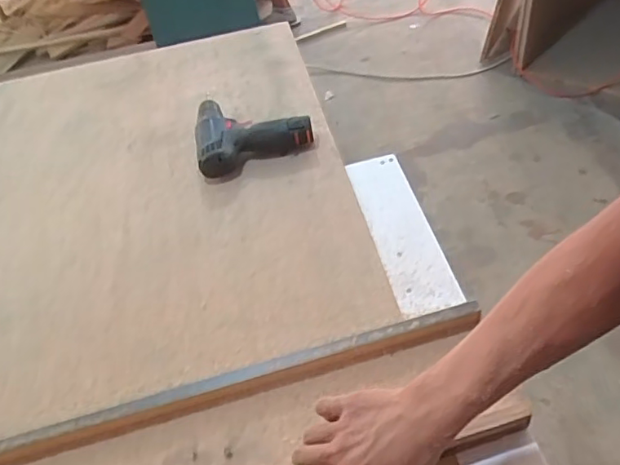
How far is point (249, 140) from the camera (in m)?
0.911
